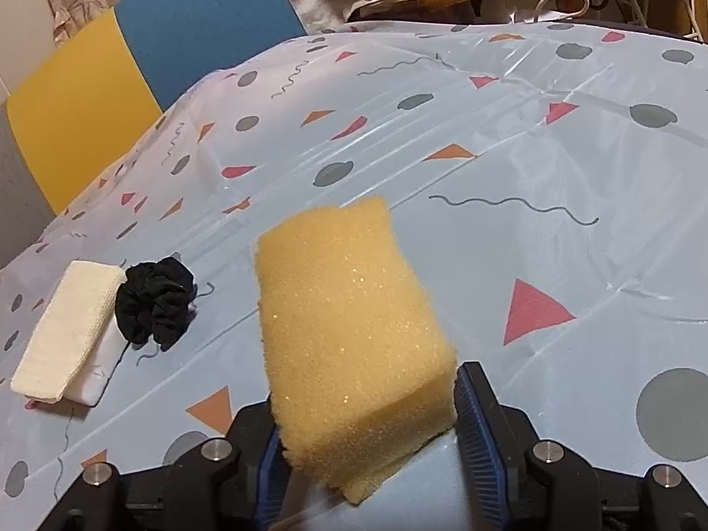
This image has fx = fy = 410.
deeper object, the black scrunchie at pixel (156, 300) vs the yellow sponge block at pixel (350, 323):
the black scrunchie
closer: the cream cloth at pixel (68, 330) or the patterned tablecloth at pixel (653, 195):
the patterned tablecloth
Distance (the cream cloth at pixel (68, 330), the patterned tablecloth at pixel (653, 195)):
33.6 centimetres
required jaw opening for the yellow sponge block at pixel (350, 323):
4.4 centimetres
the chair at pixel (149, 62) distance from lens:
74.5 centimetres
